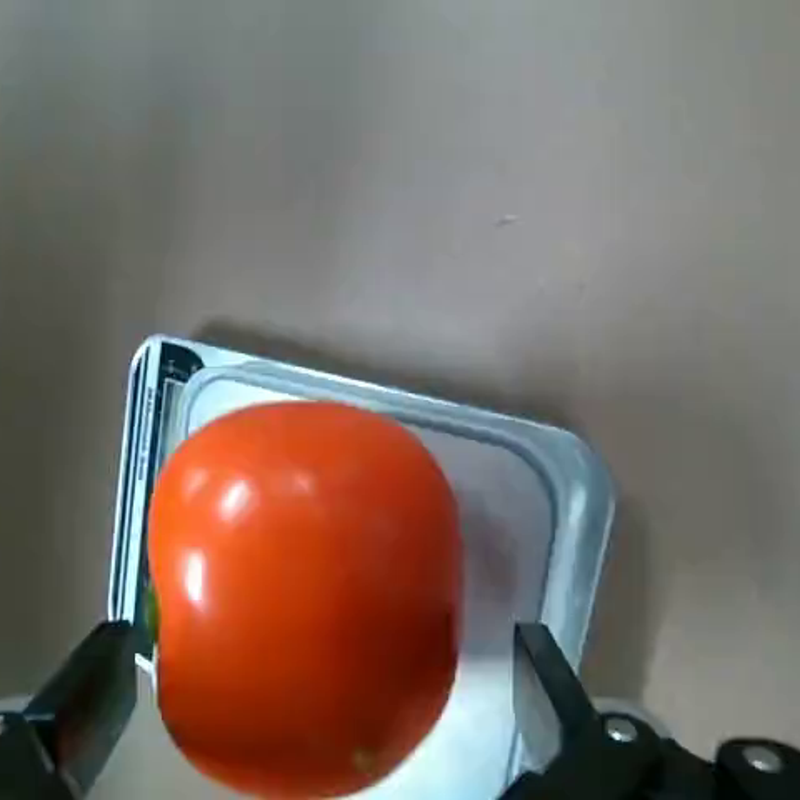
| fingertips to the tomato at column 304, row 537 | 0.003 m left / 0.031 m up / 0.024 m back |
